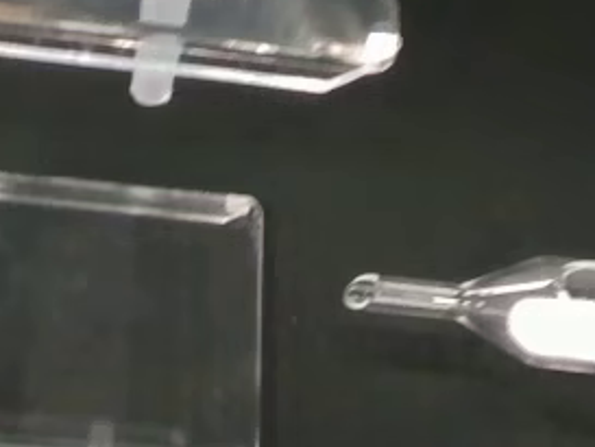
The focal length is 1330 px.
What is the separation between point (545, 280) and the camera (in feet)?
1.40

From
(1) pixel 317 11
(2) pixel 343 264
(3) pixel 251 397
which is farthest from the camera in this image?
(2) pixel 343 264

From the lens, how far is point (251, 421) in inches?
16.12

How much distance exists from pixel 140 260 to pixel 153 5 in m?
0.19

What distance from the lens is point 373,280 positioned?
440 millimetres

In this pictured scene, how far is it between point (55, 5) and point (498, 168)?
0.26m

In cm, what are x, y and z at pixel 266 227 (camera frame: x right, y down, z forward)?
(-1.0, 0.2, 44.8)

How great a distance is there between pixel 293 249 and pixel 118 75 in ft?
0.30

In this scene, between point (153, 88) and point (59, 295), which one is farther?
point (59, 295)

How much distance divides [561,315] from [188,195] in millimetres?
128

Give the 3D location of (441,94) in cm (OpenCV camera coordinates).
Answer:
(5.3, -4.7, 49.2)

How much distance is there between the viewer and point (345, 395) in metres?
0.42

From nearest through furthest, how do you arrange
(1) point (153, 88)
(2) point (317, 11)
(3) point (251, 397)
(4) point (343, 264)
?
1. (2) point (317, 11)
2. (1) point (153, 88)
3. (3) point (251, 397)
4. (4) point (343, 264)

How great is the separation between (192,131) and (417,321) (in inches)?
3.99

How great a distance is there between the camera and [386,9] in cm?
26.0

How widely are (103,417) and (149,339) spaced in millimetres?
30

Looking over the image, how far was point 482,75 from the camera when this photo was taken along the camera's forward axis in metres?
0.50

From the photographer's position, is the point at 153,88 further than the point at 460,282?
No

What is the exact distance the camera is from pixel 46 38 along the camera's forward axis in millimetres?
249

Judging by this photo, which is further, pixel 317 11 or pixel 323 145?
pixel 323 145

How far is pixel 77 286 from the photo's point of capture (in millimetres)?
422

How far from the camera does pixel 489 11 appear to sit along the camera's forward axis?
0.52 meters

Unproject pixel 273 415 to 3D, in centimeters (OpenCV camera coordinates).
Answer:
(-0.8, 5.9, 41.3)
